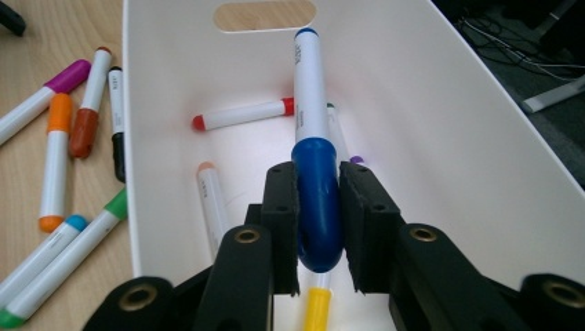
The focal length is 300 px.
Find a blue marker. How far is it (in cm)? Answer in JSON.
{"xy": [313, 151], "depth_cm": 12.2}
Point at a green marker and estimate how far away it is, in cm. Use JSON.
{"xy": [25, 304], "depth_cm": 19.4}
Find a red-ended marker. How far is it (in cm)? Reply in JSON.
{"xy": [207, 120], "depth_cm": 27.8}
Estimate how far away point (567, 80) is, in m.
1.513
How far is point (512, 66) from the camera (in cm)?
150.7
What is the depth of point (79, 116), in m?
0.265
